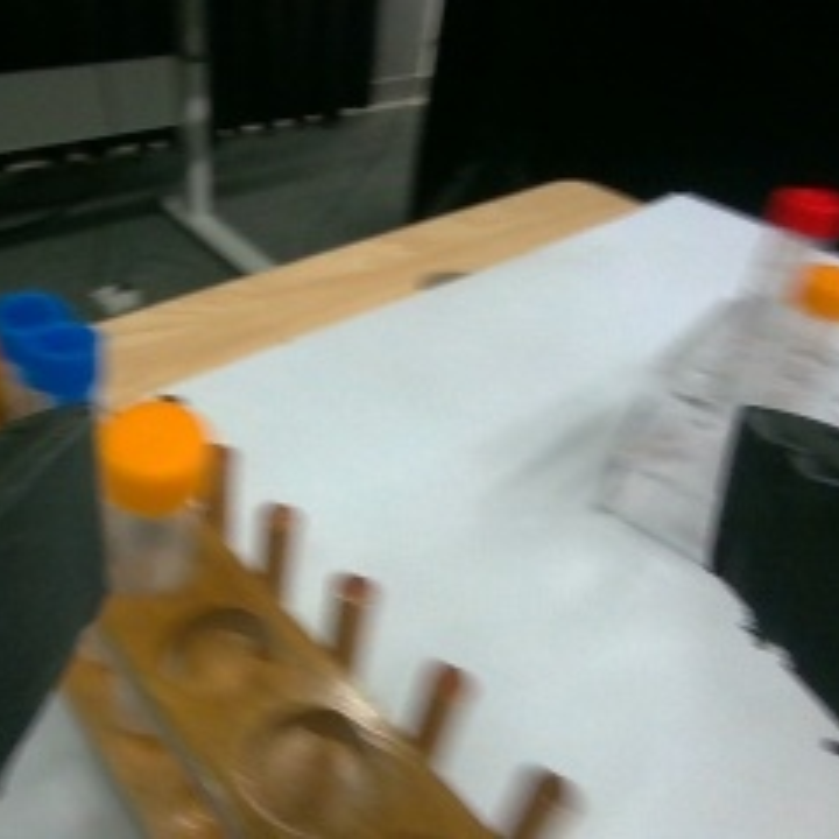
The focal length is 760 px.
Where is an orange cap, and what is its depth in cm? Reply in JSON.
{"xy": [152, 435], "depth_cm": 14.0}
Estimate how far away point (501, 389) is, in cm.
38.0
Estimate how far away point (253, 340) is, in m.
0.430
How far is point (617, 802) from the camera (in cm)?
22.1
